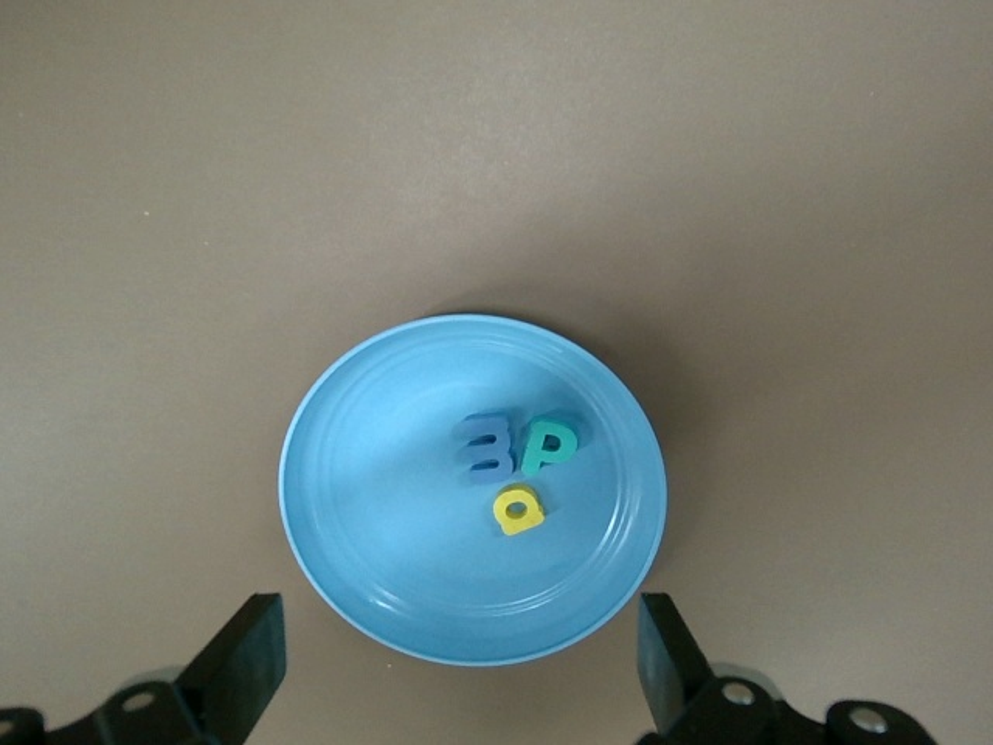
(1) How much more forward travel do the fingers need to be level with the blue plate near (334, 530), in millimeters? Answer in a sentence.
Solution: The along-axis distance from the fingertips to the blue plate near (334, 530) works out to 159 millimeters.
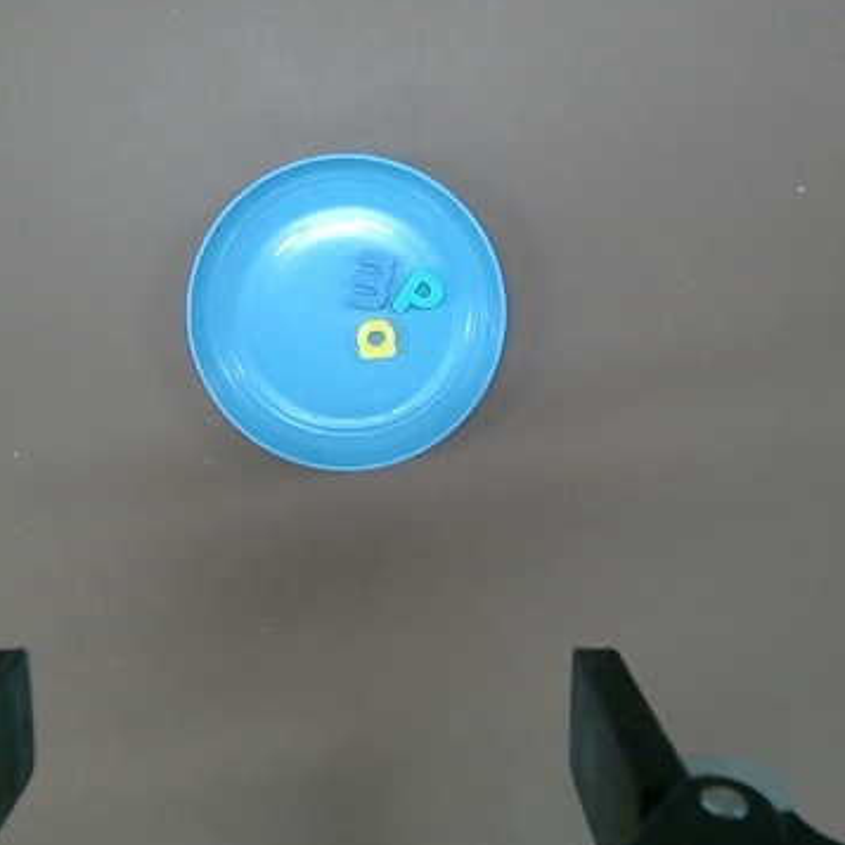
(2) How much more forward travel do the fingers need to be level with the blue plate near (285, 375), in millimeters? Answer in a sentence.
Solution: The along-axis distance from the fingertips to the blue plate near (285, 375) works out to 426 millimeters.
